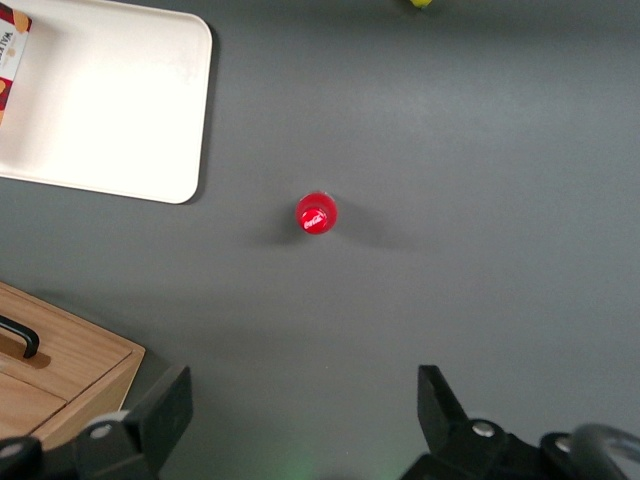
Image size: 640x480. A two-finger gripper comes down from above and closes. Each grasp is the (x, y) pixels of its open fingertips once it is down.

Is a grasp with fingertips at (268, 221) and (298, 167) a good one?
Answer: No

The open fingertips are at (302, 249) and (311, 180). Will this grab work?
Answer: Yes

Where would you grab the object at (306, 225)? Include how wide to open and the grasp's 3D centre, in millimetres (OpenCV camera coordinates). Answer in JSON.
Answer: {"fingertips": [[283, 227], [348, 202]], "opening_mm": 85, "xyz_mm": [-11, -31, 473]}

